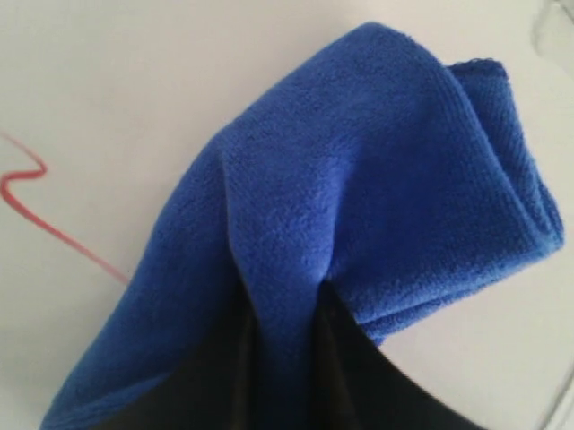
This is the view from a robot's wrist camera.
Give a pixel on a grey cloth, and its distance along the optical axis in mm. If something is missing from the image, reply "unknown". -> unknown
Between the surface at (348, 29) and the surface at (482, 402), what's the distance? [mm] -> 133 mm
